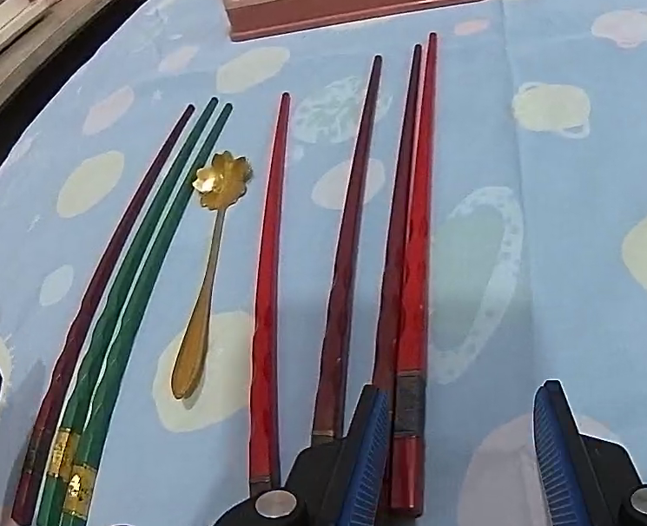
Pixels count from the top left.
Query: Give the depth of the spot at pixel (623, 299) relative to the camera. Roughly is fine. Don't use digits.
Result: one hundred thirty-nine millimetres
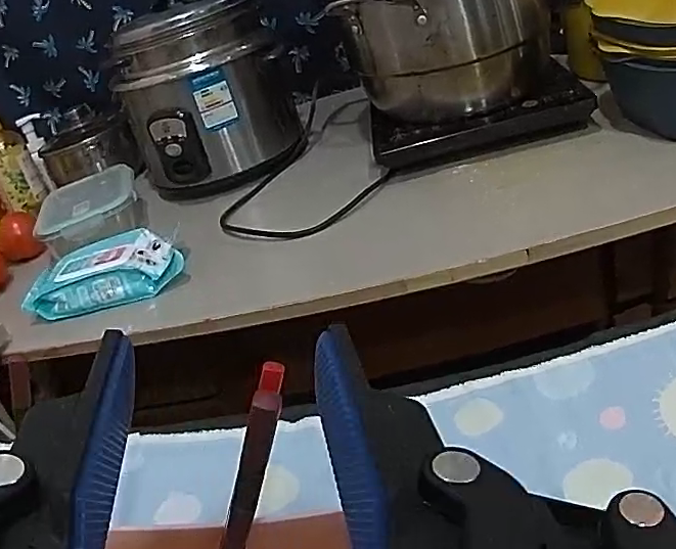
Query: Give the depth of the spot at pixel (182, 159) relative to the camera. Roughly is fine. Don't use digits.
Result: eight hundred thirty-four millimetres
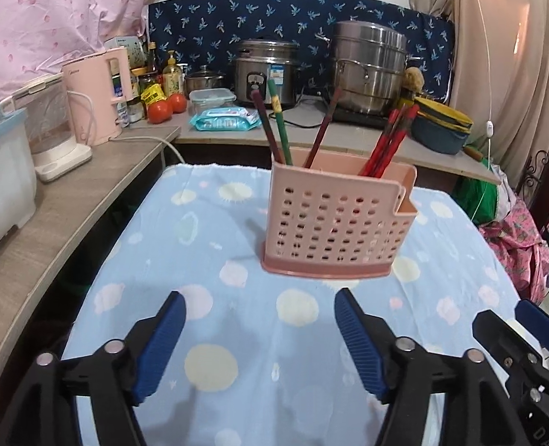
Query: Give the depth of the spot at pixel (456, 65) relative to the camera. Roughly is fine. Don't use digits.
Result: eight hundred twelve millimetres
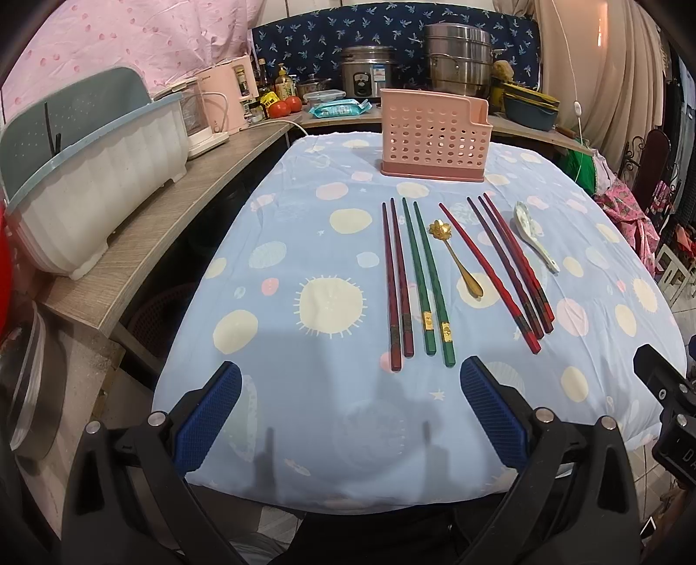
Query: Give the depth of the spot at pixel (566, 204) relative to the camera. Roughly is fine. Don't use digits.
Result: three hundred forty-eight millimetres
